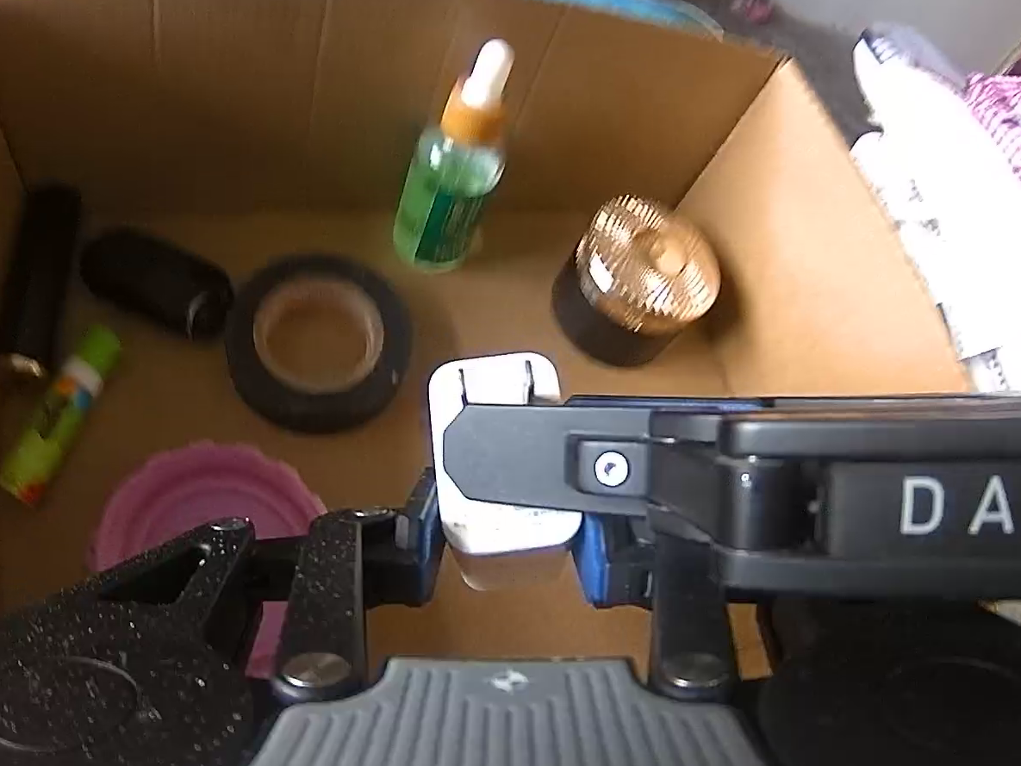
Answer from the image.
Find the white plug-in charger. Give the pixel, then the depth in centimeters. (510, 528), 11.2cm
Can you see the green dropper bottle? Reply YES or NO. YES
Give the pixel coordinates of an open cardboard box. (804, 226)
